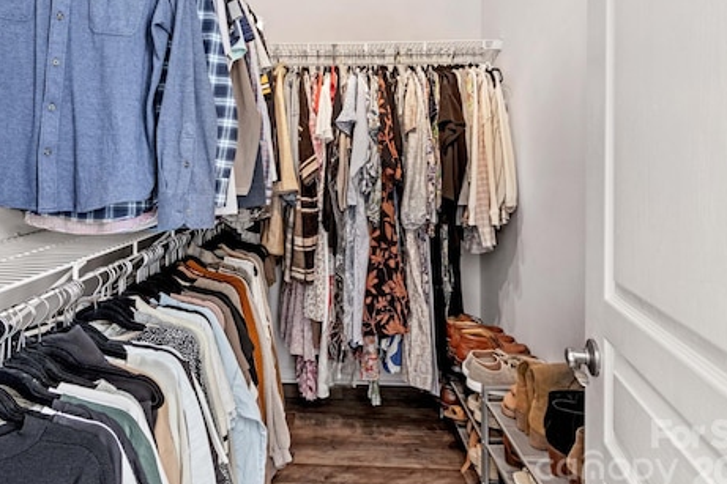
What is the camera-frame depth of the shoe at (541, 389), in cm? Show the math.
Edge pixels: (545, 362), (547, 448)
Physical size across the line of sight ~ 24.2 cm
Size in the image = sqrt((547 - 545)**2 + (448 - 362)**2) = 86 px
Focal length ~ 490 px
Distance = focal length * physical size / size in the image = 490 * 24.2 / 86 = 137.9 cm
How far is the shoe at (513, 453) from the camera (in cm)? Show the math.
Edge pixels: (502, 434), (521, 468)
Physical size across the line of sight ~ 12.3 cm
Size in the image = sqrt((521 - 502)**2 + (468 - 434)**2) = 39 px
Distance = focal length * physical size / size in the image = 490 * 12.3 / 39 = 154.5 cm
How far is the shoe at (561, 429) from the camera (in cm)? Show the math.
Edge pixels: (563, 389), (563, 460)
Physical size across the line of sight ~ 18.2 cm
Size in the image = 460 - 389 = 71 px
Distance = focal length * physical size / size in the image = 490 * 18.2 / 71 = 125.6 cm
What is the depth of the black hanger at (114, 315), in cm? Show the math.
Edge pixels: (75, 315), (146, 326)
Physical size across the line of sight ~ 15.0 cm
Size in the image = sqrt((146 - 75)**2 + (326 - 315)**2) = 72 px
Distance = focal length * physical size / size in the image = 490 * 15.0 / 72 = 102.1 cm
